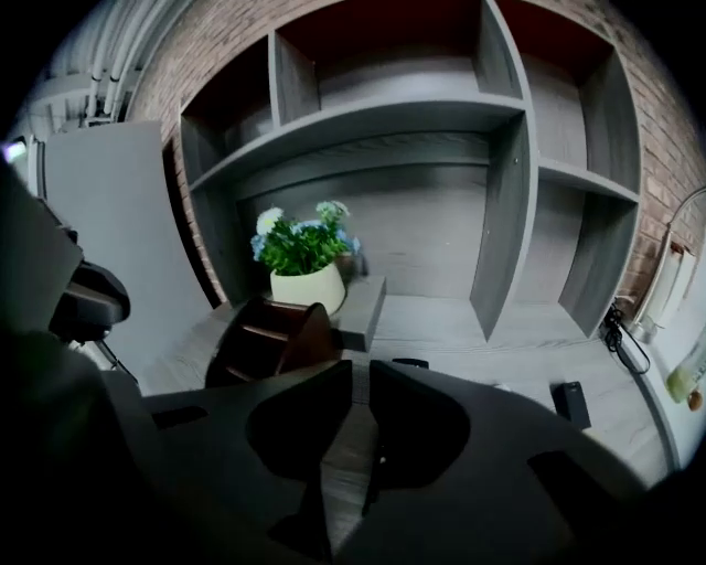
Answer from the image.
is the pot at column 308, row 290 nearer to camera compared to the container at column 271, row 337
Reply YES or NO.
NO
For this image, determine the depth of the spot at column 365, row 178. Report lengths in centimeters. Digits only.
29.1
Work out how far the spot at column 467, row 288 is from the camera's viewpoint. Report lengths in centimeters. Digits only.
33.1
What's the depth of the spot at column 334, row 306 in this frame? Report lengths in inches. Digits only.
10.9
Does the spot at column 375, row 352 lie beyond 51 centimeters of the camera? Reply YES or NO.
NO
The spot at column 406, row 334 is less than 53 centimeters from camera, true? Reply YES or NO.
YES
